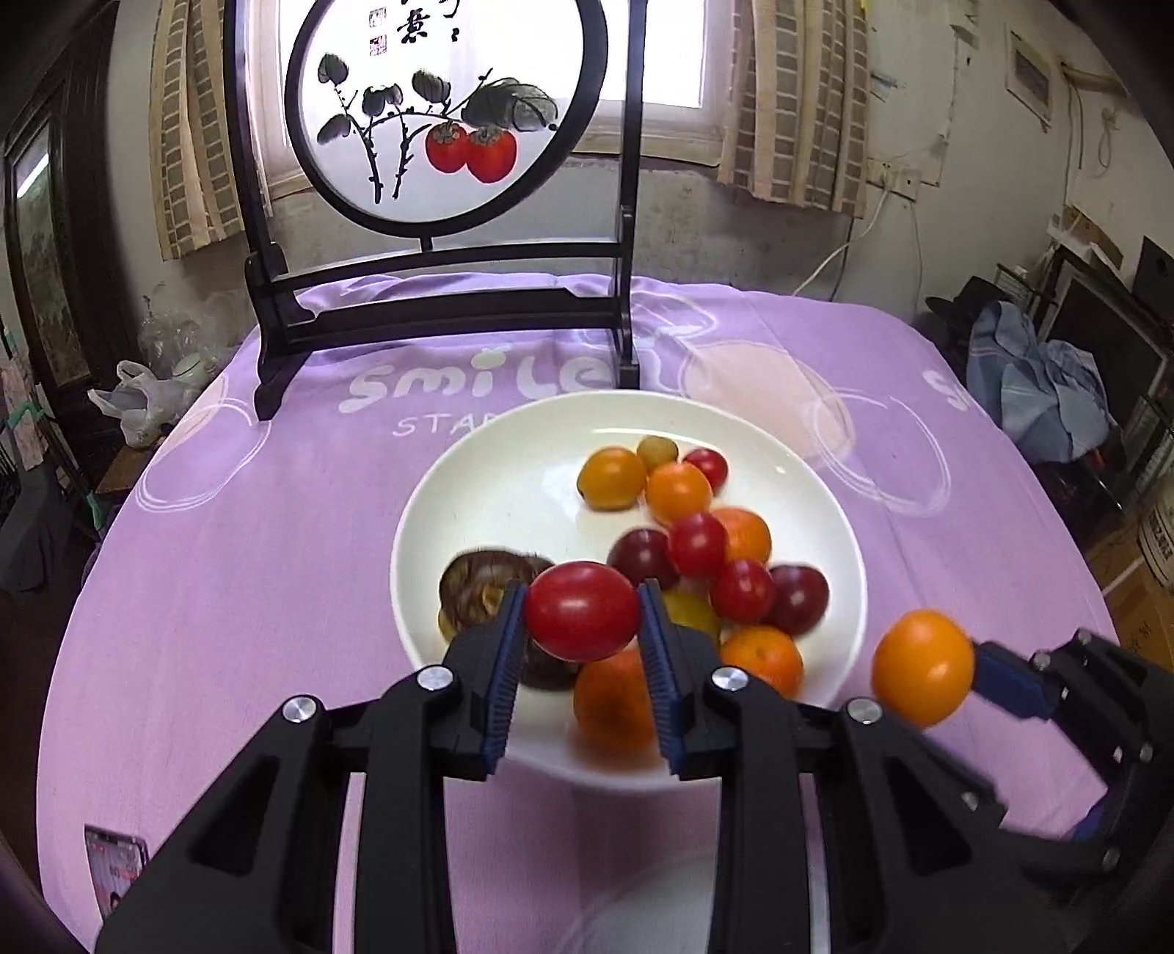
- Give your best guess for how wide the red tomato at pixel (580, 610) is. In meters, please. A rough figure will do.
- 0.03 m.
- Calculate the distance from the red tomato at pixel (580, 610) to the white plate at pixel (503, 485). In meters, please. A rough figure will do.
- 0.19 m.
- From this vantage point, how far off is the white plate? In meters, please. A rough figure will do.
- 0.28 m.
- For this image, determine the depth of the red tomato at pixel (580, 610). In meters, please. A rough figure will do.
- 0.10 m.
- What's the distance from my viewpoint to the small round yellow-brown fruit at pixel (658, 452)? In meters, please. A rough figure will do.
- 0.28 m.
